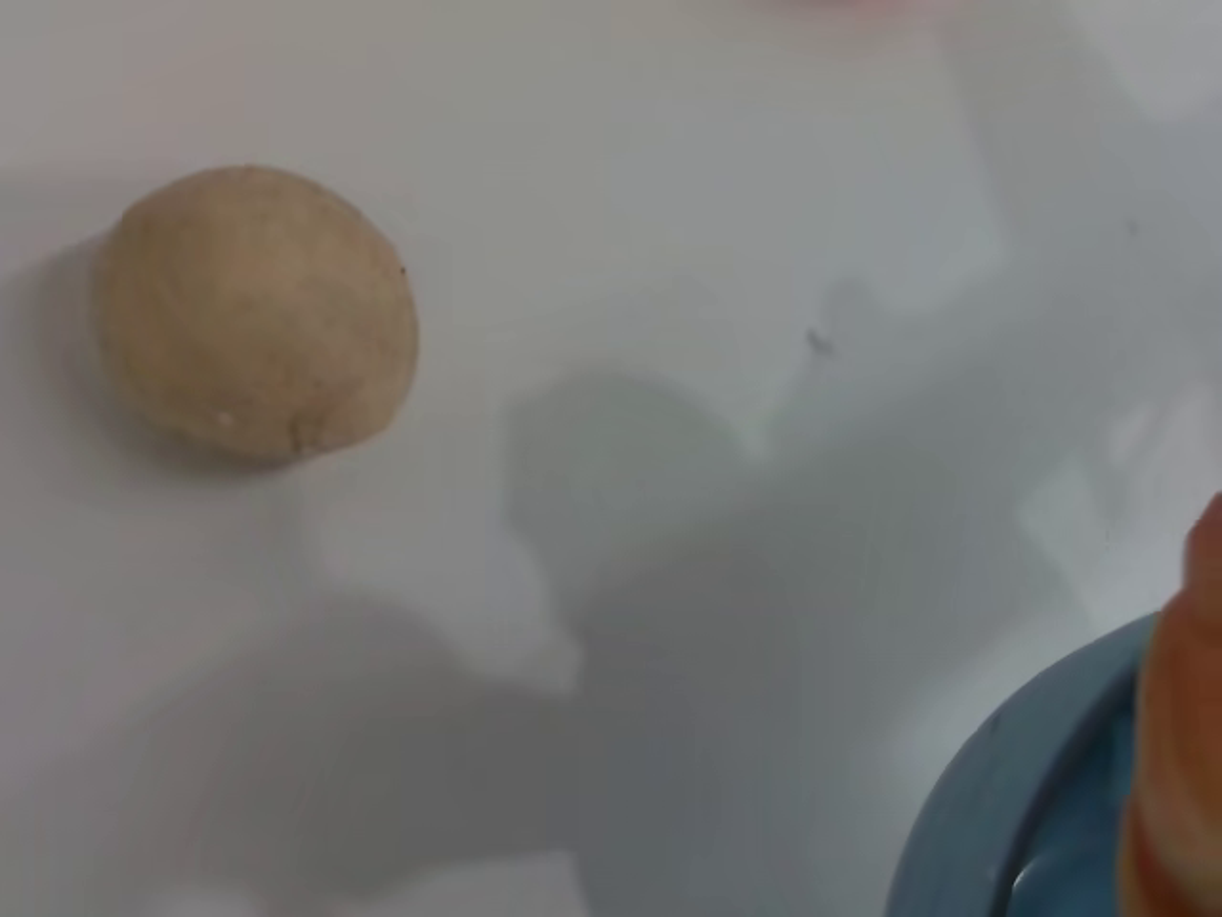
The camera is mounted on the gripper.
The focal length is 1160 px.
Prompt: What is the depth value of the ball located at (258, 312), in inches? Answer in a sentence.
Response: The depth of the ball located at (258, 312) is 8.5in.

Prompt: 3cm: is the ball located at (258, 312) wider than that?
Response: yes

